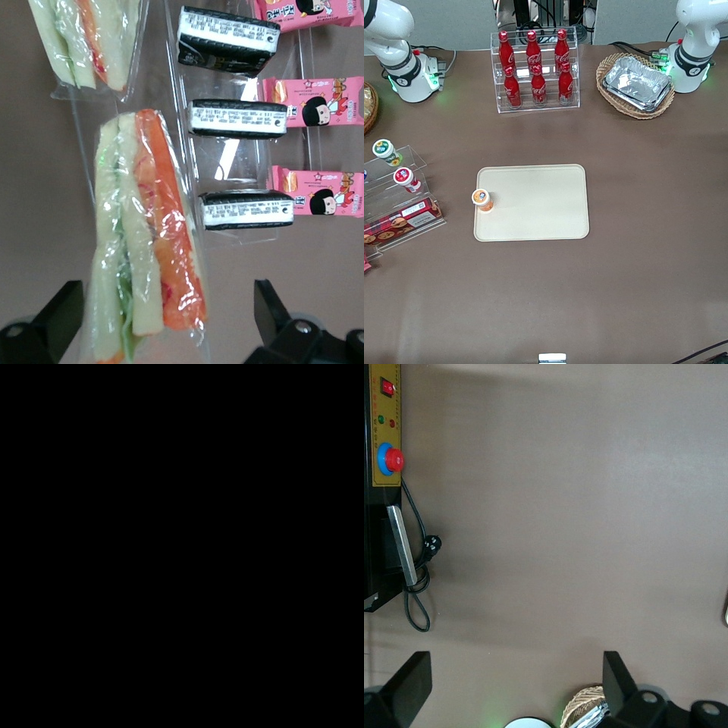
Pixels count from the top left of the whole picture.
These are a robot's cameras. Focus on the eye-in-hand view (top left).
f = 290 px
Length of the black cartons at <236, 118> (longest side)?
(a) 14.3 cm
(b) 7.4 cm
b

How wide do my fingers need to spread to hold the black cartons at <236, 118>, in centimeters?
2.8 cm.

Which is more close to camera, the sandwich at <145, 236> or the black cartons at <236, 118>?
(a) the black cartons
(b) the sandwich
b

